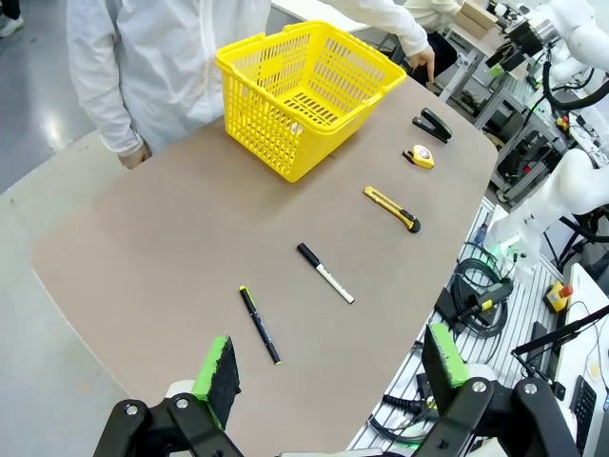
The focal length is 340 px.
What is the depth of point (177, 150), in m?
0.63
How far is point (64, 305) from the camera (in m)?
0.43
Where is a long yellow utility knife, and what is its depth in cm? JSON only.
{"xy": [413, 226], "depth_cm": 71.1}
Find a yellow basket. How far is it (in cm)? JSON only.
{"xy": [303, 85], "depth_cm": 82.5}
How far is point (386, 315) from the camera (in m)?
0.60
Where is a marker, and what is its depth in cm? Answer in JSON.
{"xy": [303, 249], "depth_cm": 60.2}
